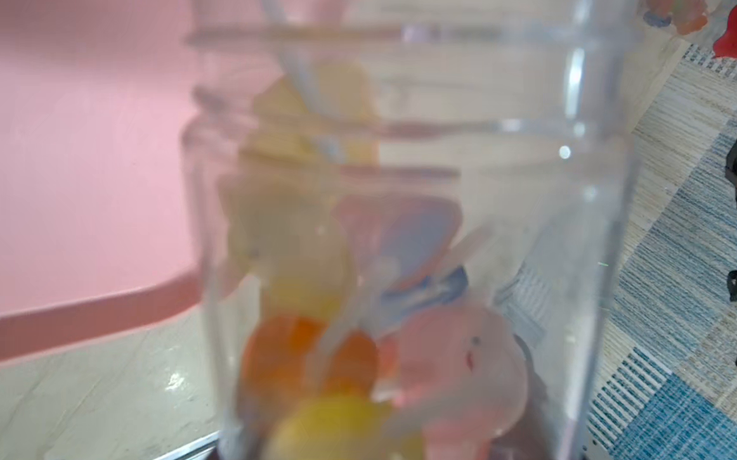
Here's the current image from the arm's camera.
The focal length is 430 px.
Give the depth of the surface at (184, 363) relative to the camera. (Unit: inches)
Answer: 8.9 in
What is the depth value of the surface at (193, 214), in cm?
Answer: 16.9 cm
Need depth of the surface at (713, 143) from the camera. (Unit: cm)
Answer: 61.9 cm
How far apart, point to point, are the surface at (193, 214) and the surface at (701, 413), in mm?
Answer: 815 mm
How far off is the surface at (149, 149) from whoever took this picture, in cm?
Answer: 14.1 cm
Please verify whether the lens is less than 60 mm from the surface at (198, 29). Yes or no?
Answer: no
